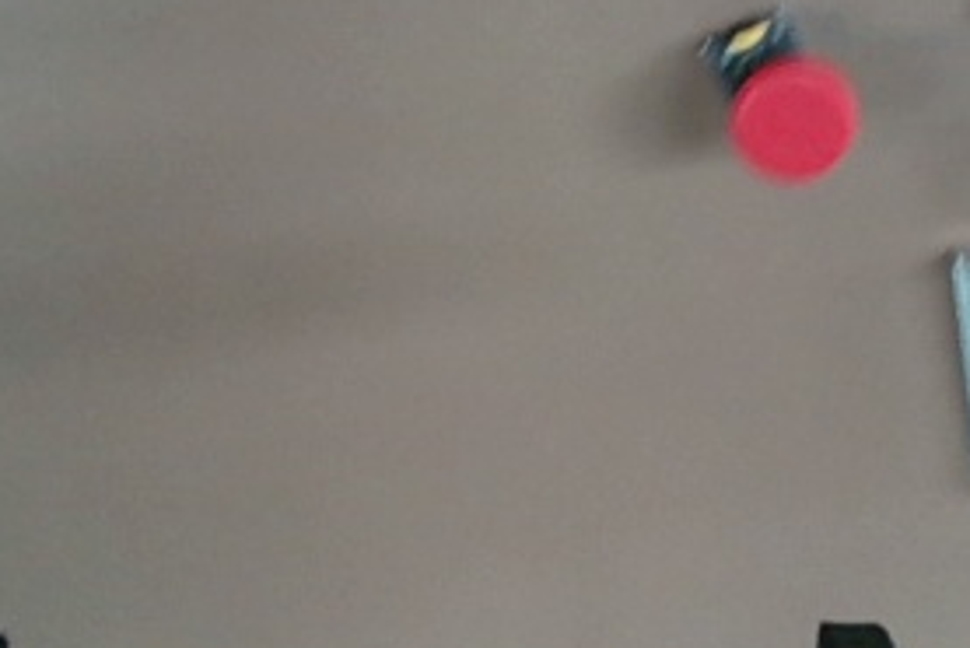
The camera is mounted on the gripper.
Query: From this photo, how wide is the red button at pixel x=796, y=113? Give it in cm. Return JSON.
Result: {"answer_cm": 4}
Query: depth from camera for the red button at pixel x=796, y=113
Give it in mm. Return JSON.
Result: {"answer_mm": 415}
